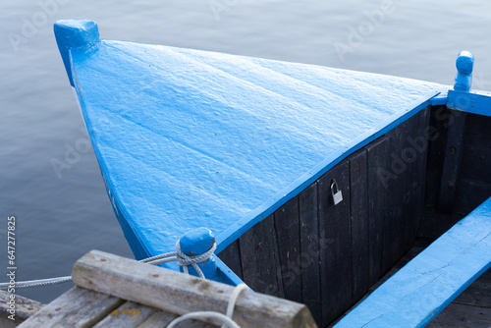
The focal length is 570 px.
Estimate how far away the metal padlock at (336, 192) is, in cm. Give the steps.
Endpoints: (332, 179), (337, 204)
Physical size ≈ 15.5 cm
Size in pixels = √((337 − 332)² + (204 − 179)²) = 25 px
Depth = focal length × physical size ÷ size in pixels = 570 × 15.5 ÷ 25 = 353.4 cm
